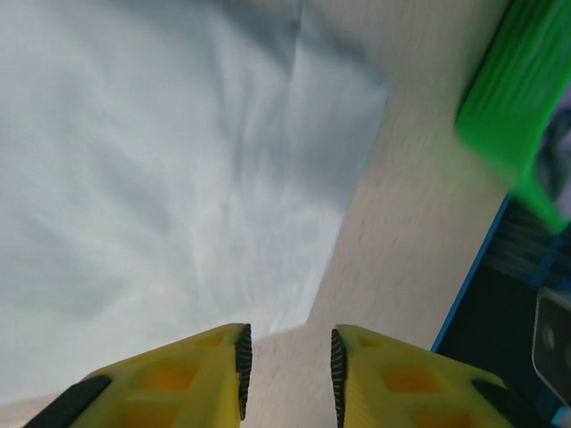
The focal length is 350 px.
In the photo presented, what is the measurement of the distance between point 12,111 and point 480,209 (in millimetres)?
601

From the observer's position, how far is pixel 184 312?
255 millimetres

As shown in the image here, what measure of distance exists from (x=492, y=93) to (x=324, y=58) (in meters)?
0.224

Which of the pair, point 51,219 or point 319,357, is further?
point 319,357

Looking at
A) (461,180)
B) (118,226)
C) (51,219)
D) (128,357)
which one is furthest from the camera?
(461,180)

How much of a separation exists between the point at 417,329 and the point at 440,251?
6.15 inches

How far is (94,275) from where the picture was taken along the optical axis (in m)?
0.202

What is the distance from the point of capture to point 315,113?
0.867ft

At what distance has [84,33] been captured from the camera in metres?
0.158

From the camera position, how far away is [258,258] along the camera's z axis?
0.282 m

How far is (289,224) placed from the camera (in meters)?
0.289

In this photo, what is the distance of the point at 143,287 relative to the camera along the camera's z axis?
22.6 cm

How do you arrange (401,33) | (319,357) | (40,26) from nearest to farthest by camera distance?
1. (40,26)
2. (401,33)
3. (319,357)

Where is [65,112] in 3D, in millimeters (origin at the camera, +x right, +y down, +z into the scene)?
(-105, -48, 164)

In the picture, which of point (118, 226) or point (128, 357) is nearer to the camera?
point (118, 226)

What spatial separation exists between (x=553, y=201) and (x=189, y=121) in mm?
442

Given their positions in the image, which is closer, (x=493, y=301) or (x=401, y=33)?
(x=401, y=33)

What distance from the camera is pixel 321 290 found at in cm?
36.0

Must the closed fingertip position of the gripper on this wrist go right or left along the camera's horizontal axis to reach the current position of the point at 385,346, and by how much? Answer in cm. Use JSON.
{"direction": "right", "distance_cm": 2.1}

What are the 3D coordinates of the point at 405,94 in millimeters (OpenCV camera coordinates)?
(113, -112, 327)

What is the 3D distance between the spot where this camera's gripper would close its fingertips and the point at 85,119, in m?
0.149

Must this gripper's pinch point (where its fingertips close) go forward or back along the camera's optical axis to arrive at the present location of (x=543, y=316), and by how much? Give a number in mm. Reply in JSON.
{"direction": "forward", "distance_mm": 75}

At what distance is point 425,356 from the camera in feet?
0.231

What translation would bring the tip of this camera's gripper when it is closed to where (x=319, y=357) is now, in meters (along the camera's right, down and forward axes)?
(0.039, 0.135, 0.316)

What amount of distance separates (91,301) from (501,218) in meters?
0.699

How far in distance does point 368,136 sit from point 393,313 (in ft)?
0.957

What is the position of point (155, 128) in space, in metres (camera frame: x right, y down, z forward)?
(-0.071, -0.047, 0.190)
